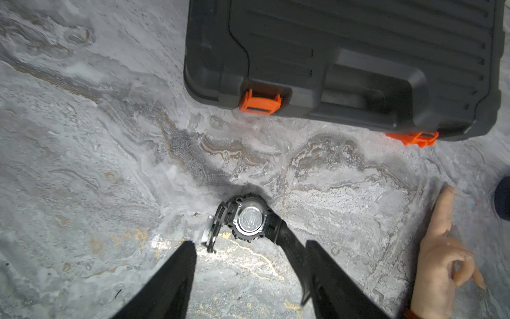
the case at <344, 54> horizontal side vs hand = right
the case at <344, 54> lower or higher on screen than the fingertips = higher
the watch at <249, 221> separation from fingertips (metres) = 0.12
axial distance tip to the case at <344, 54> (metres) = 0.13
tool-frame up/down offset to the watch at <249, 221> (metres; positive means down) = 0.08
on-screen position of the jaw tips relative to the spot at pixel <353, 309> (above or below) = above
